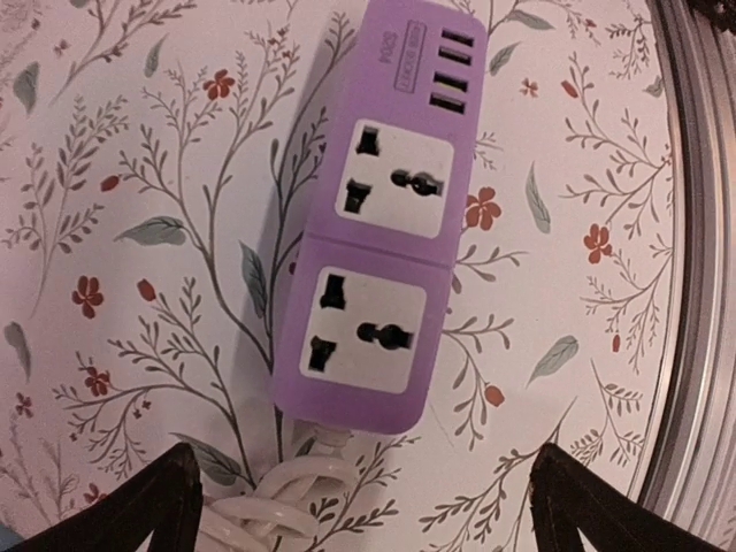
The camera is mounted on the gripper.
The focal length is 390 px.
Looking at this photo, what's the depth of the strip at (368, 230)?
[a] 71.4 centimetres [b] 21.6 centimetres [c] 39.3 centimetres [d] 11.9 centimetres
d
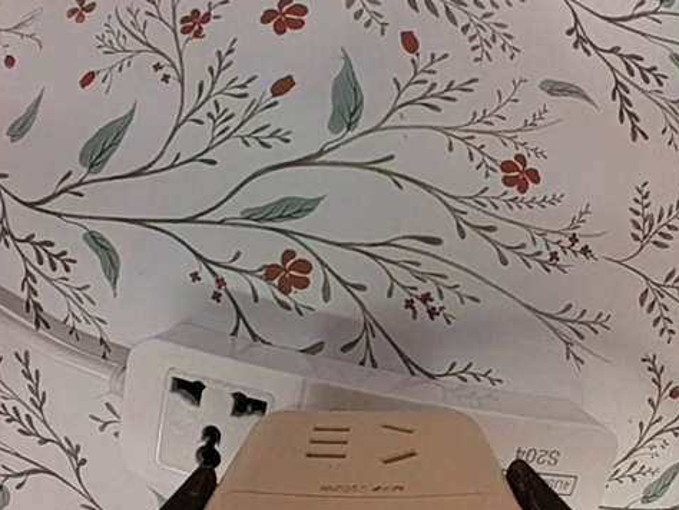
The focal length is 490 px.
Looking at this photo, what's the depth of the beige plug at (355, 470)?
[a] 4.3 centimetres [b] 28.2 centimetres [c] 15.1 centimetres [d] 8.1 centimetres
d
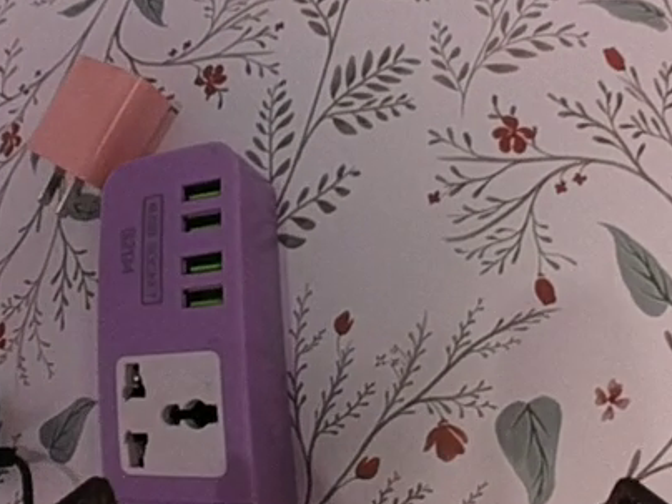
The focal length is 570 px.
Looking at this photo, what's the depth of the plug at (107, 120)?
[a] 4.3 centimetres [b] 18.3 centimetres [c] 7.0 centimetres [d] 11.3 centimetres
b
